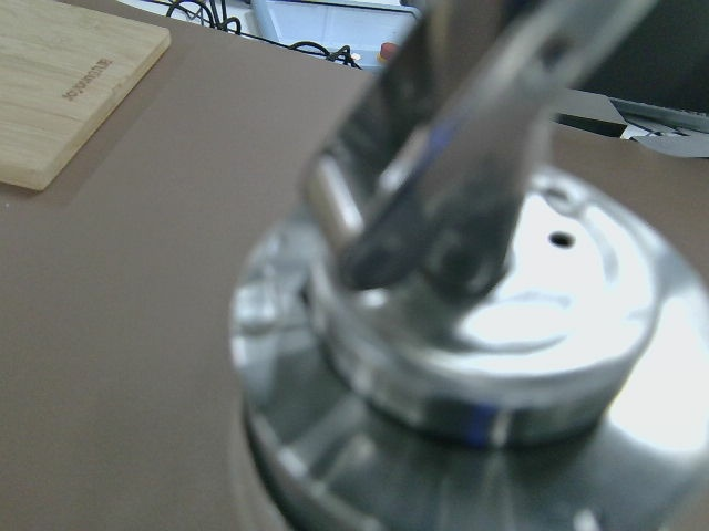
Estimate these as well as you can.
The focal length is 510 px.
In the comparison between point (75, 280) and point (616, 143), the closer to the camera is point (75, 280).
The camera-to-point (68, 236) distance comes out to 0.321 m.
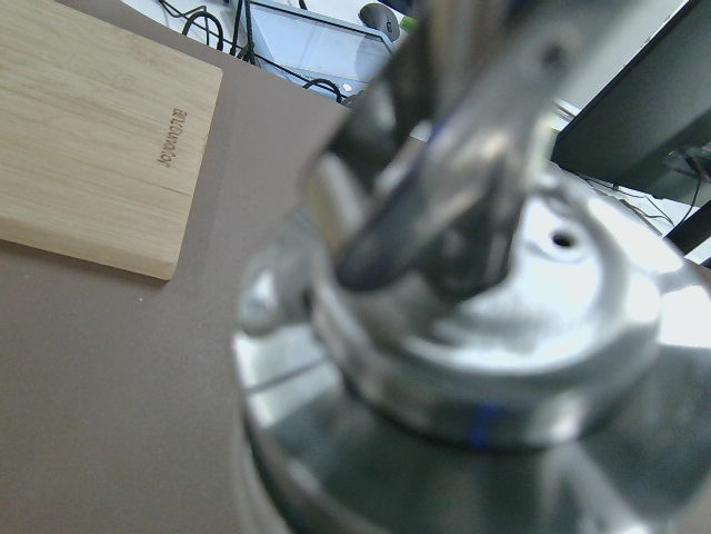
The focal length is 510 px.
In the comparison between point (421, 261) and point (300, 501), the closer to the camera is point (300, 501).
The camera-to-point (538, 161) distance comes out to 0.131 m.
